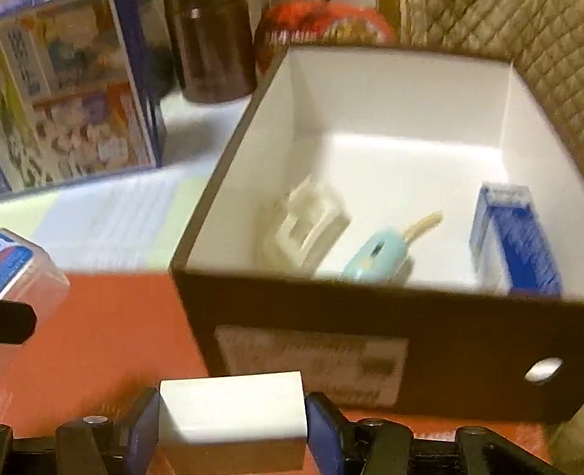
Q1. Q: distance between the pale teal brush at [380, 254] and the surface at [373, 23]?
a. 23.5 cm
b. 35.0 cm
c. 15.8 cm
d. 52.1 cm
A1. b

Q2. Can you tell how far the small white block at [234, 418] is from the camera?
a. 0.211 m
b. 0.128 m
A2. b

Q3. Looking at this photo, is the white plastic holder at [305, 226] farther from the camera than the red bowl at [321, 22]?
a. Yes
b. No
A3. b

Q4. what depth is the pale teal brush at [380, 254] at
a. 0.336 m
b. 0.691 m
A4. a

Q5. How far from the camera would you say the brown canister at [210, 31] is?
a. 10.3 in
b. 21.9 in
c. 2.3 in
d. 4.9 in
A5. b

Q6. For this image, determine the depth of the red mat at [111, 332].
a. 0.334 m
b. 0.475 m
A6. a

